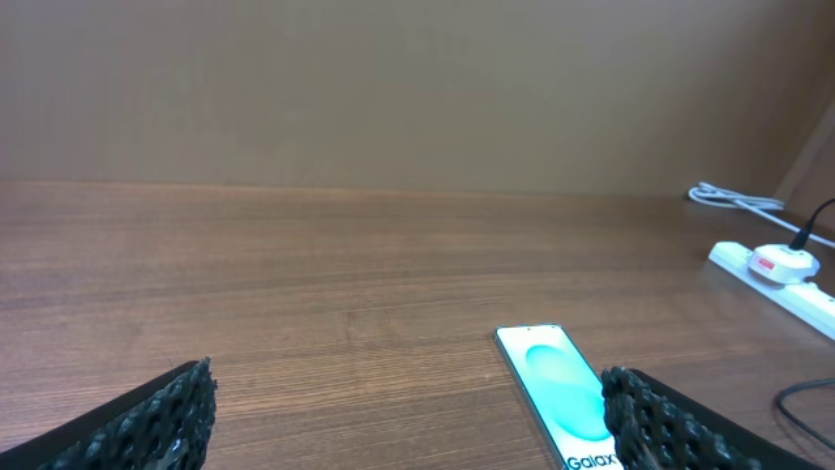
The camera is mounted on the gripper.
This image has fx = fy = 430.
lateral correction for the phone @ (x=557, y=379): right
fingertip plane to the phone @ (x=557, y=379) (cm): 19.1
